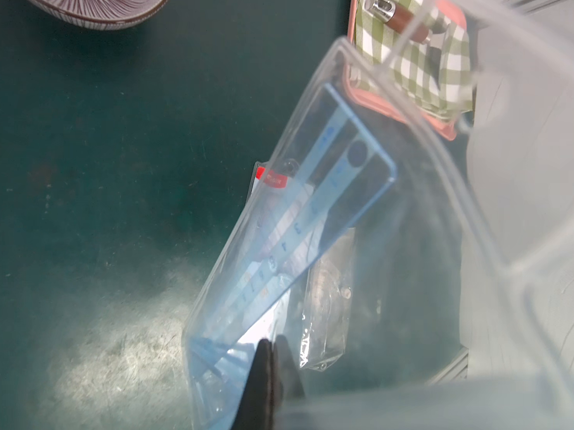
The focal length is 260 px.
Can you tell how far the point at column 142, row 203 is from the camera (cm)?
Approximately 21.5 cm.
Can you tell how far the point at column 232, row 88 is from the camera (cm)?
Approximately 25.1 cm.
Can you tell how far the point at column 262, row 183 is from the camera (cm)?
Approximately 28.2 cm.
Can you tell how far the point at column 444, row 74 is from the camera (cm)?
Approximately 46.3 cm.
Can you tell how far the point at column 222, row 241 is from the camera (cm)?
Approximately 26.2 cm.
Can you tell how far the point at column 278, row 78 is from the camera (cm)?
Approximately 28.1 cm.
